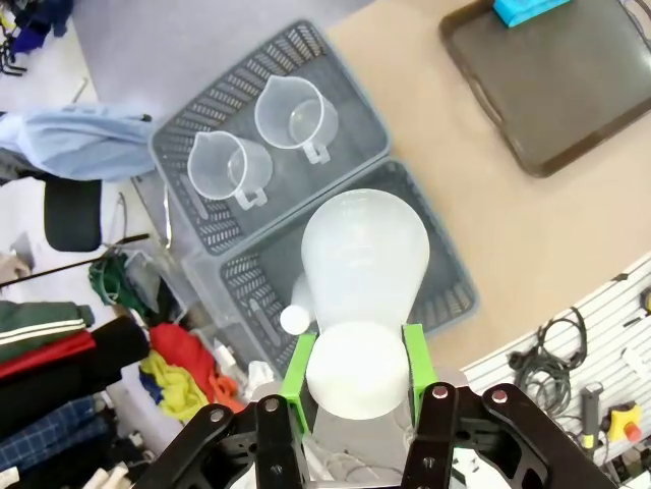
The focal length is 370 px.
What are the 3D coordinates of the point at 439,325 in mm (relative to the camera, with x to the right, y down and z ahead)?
(143, 96, 453)

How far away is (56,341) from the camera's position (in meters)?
0.949

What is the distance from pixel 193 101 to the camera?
0.477 m

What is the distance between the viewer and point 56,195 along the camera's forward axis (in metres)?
1.339

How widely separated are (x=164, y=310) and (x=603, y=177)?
1704 millimetres

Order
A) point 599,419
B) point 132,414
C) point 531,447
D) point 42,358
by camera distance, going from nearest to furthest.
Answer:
point 531,447, point 599,419, point 42,358, point 132,414

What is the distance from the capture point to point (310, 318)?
484 millimetres

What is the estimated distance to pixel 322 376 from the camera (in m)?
0.121

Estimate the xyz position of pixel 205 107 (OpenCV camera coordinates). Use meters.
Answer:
(-0.186, -0.217, 0.512)

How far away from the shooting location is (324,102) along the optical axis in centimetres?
44.4

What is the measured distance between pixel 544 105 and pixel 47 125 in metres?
1.422

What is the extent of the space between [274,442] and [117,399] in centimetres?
256.5

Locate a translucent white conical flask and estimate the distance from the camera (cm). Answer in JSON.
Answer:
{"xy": [364, 266], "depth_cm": 17.5}

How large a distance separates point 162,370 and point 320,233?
1629mm

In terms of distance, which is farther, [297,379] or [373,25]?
[373,25]

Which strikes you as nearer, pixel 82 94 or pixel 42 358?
pixel 42 358

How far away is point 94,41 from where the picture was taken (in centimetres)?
166.6

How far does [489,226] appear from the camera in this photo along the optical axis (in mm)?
534
